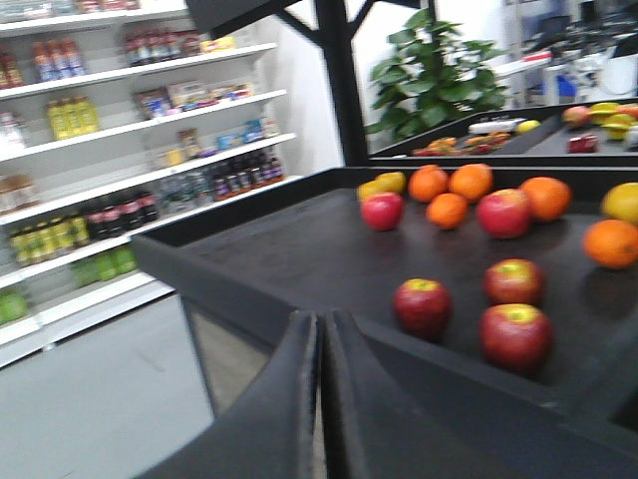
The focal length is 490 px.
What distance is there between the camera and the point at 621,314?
61.2cm

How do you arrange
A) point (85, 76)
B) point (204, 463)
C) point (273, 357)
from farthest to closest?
point (85, 76), point (273, 357), point (204, 463)

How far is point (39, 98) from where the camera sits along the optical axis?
8.917 ft

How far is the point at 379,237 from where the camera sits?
3.588 ft

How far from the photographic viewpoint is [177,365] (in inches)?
83.87

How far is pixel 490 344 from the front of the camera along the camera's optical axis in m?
0.509

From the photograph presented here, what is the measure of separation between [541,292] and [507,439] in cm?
24.5

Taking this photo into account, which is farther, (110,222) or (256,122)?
(256,122)

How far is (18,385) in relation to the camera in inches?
89.34

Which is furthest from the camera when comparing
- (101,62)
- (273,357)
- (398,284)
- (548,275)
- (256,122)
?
(256,122)

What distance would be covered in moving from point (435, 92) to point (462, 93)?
17.9 centimetres

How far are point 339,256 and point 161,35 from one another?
2443 mm

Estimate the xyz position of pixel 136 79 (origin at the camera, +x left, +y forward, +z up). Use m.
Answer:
(1.098, 3.017, 0.887)

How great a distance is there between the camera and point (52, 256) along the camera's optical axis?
8.836 feet

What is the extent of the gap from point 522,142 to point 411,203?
52.5cm

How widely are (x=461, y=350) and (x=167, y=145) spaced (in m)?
2.915

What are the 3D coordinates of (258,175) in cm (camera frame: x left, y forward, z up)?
(38.9, 328.7, 33.4)

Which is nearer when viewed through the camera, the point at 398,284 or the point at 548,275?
the point at 548,275

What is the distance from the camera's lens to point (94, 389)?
208.4 cm

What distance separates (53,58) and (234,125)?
3.922 ft

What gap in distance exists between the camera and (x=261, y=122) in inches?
133.45

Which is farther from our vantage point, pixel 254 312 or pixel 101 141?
pixel 101 141

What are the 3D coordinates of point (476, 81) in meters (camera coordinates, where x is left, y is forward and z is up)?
(-0.907, 2.827, 0.822)
